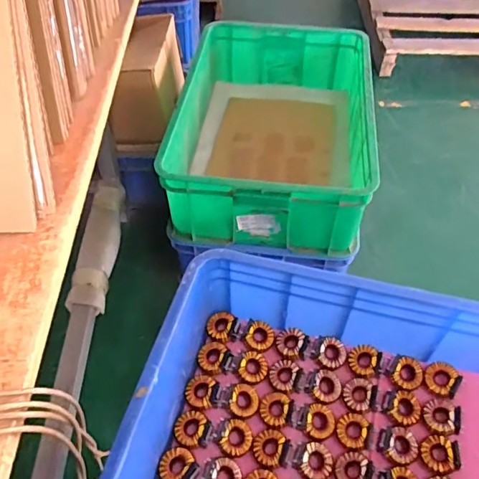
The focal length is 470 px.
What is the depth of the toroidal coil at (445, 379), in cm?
70.3
